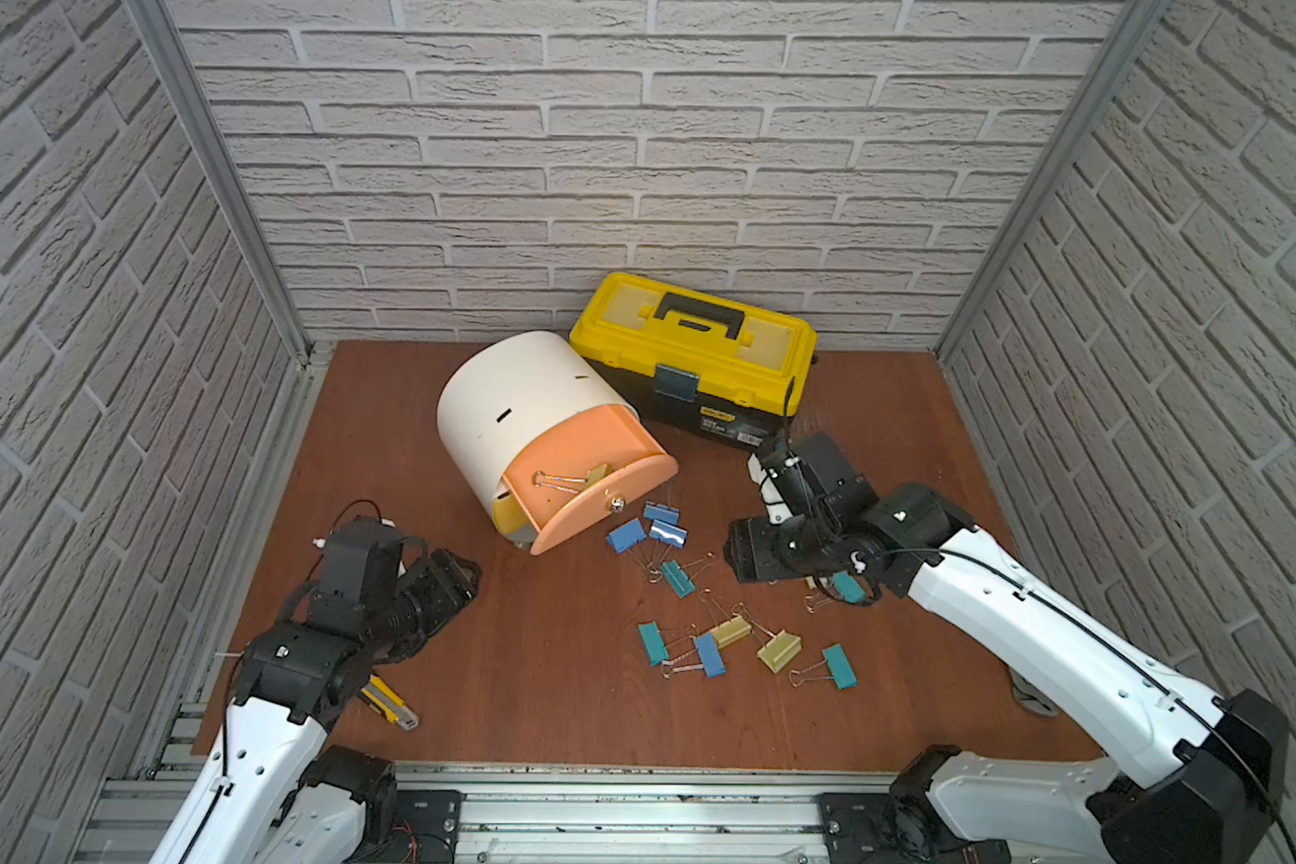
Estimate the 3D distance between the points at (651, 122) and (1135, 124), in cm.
60.3
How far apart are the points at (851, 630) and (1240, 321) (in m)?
0.547
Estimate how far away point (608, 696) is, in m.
0.855
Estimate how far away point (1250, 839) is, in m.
0.427
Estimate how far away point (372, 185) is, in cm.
102.4
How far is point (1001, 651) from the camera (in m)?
0.489
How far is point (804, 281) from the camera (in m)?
1.159
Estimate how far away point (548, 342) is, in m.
0.935
